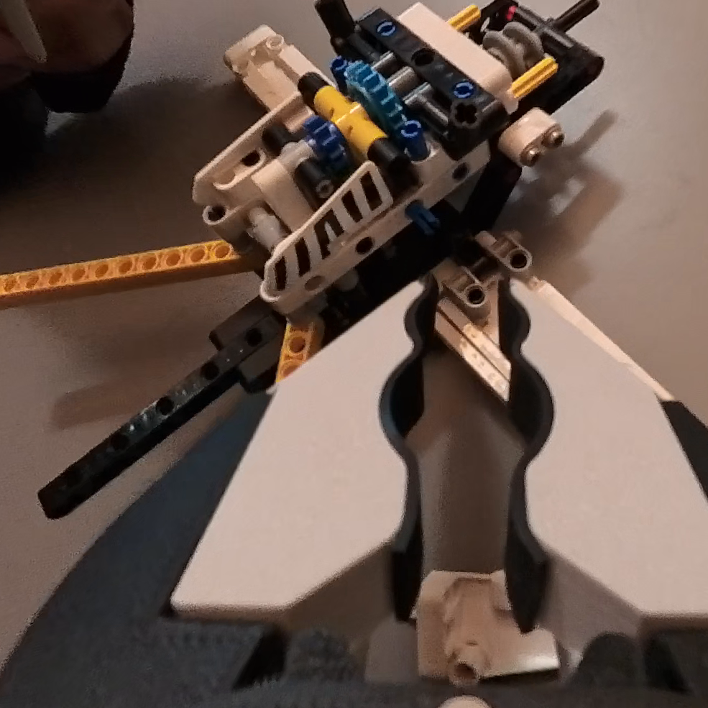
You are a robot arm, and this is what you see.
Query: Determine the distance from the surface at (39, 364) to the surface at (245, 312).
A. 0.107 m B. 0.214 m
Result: A
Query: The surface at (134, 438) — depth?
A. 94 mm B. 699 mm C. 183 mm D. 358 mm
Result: C
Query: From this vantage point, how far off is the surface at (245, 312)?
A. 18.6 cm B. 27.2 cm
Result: A
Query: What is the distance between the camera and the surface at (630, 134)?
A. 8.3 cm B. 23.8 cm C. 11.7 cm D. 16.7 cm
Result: D
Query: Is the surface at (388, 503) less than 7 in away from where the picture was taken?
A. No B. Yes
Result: B
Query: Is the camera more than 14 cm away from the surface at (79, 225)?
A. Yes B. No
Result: A
